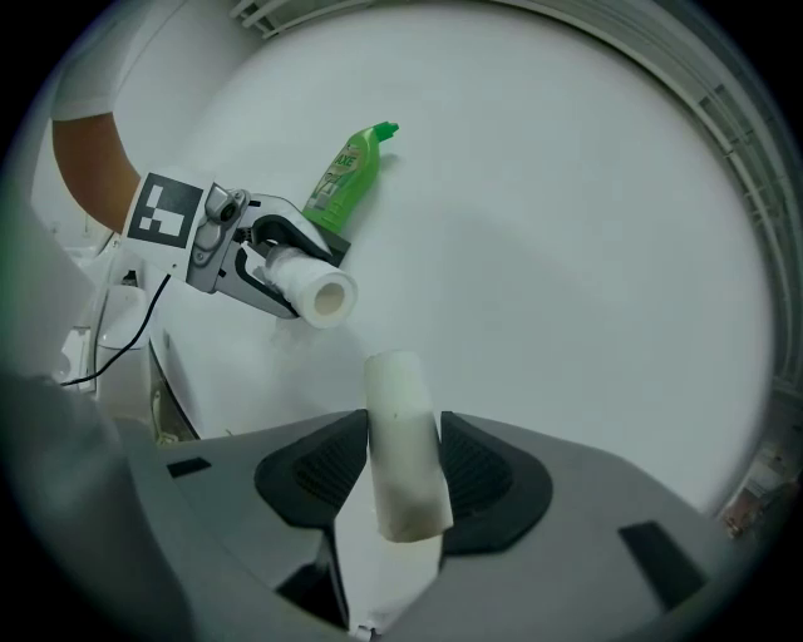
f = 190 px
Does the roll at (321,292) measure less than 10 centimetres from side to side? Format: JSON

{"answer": true}

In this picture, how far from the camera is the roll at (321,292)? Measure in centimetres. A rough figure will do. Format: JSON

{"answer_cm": 18}

